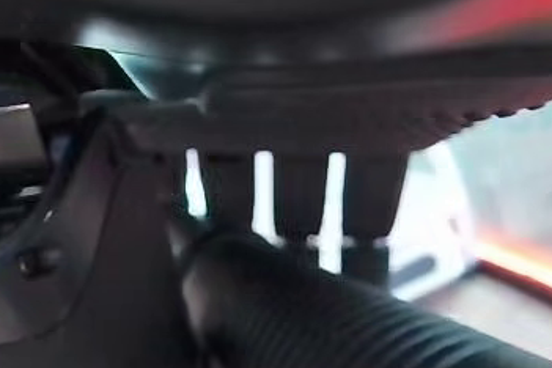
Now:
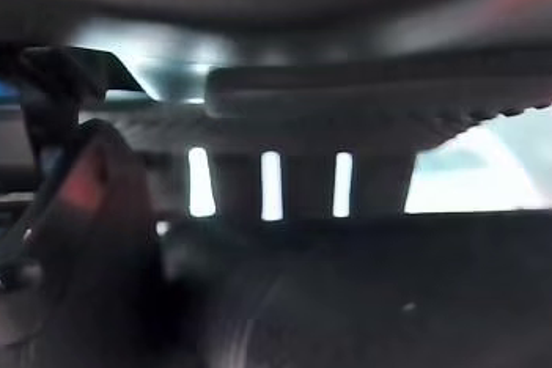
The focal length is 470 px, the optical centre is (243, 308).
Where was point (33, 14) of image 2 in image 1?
on the gripper
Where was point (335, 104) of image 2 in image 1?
on the gripper
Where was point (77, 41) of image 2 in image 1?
on the gripper
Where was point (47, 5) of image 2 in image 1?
on the gripper
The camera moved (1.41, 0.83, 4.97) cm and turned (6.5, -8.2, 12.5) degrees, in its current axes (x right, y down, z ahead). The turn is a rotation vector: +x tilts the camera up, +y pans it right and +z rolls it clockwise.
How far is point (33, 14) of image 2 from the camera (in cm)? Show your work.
Match in image 1: it moves with the camera, so can't triangulate
Estimated depth ≈ 5.0 cm
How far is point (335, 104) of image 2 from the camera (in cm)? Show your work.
Match in image 1: it moves with the camera, so can't triangulate
Estimated depth ≈ 6.2 cm
